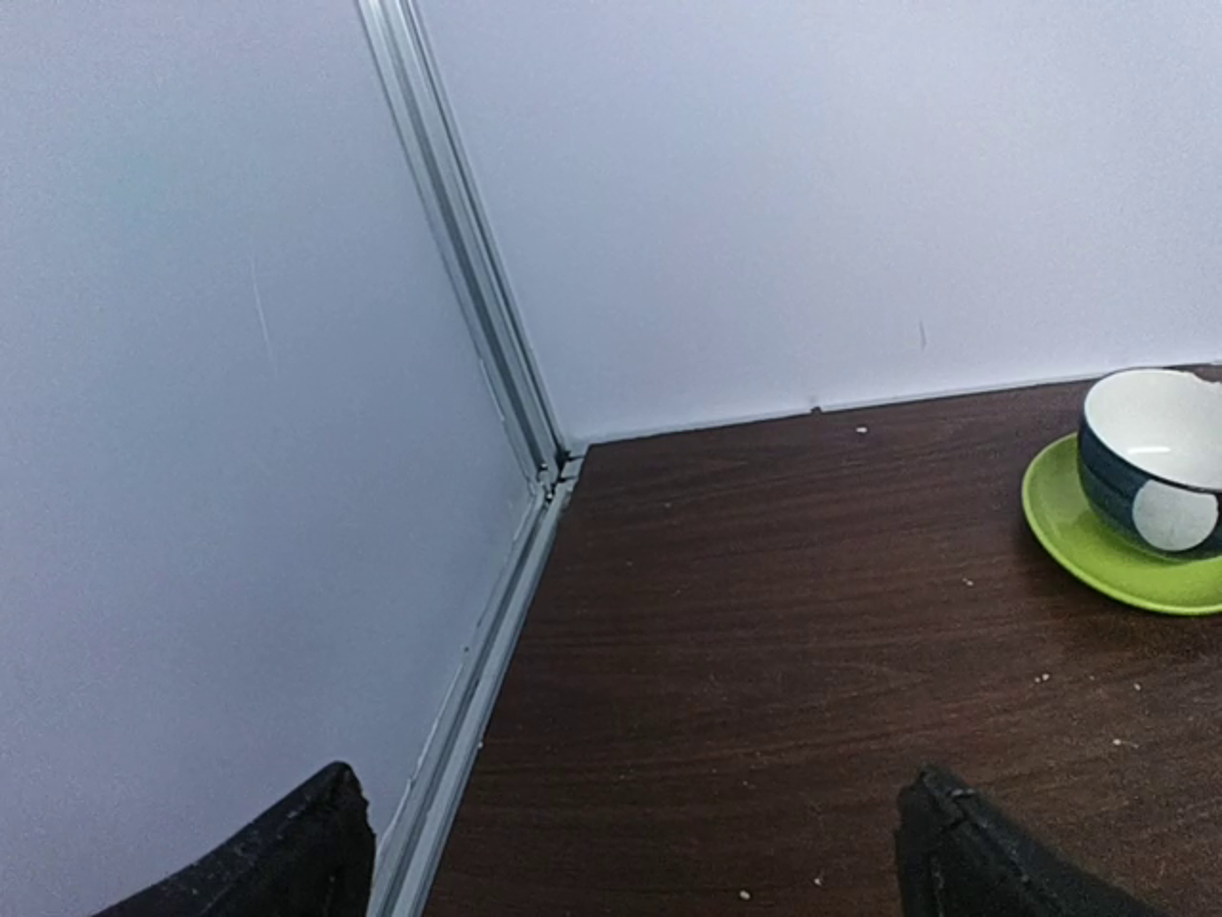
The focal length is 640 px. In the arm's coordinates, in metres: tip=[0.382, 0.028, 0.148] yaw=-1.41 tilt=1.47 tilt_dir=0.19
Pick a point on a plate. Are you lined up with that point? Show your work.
Plate: pixel (1173, 587)
Going straight down, the gripper lands: below the picture
Offset right in the picture ~ 0.232 m
Offset up in the picture ~ 0.117 m
Picture right, in the arm's axes = (cos(yaw), sin(yaw)) = (cos(-1.41), sin(-1.41)) = (0.160, -0.987)
Picture up, in the arm's axes = (-sin(yaw), cos(yaw)) = (0.987, 0.160)
Move = offset right * picture right + offset up * picture up = 0.232 * (0.160, -0.987) + 0.117 * (0.987, 0.160) = (0.153, -0.210) m
Goal = tip + move = (0.382, 0.028) + (0.153, -0.210) = (0.535, -0.182) m
Length of the move = sqrt(0.153**2 + (-0.210)**2) = 0.260 m
Lined up (within 0.02 m)? 0.260 >= 0.02, so no
